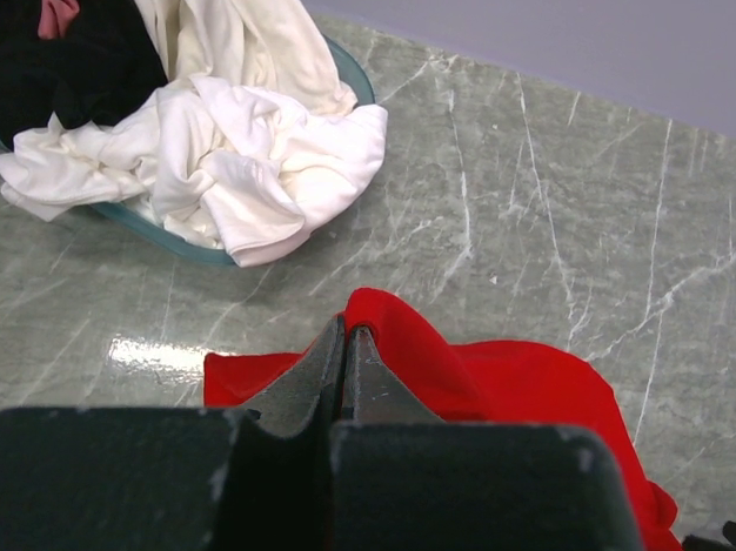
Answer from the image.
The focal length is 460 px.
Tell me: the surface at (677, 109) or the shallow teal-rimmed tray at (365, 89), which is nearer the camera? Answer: the shallow teal-rimmed tray at (365, 89)
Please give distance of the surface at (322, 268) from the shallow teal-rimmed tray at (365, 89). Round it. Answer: approximately 7 in
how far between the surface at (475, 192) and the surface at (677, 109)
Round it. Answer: approximately 14 in
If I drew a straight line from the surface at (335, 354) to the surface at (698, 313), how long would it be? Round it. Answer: approximately 24 in
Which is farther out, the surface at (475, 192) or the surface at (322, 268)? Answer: the surface at (475, 192)
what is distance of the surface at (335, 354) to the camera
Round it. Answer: approximately 4 in
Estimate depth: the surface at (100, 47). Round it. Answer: approximately 13 in
